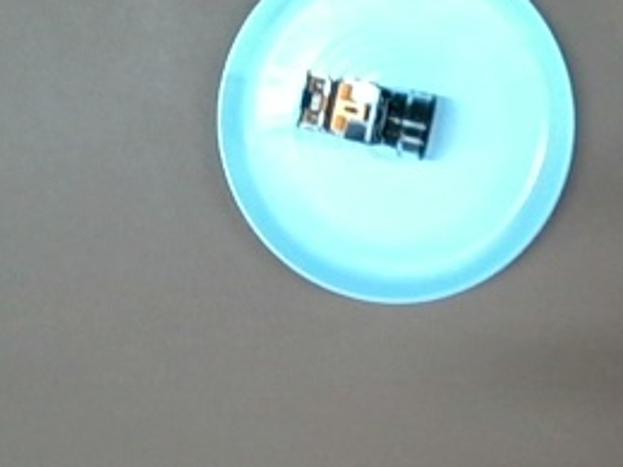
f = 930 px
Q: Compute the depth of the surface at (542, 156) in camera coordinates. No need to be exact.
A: Roughly 48 cm
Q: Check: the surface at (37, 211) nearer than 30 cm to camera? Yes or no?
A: No
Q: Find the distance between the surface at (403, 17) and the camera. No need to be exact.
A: Roughly 49 cm
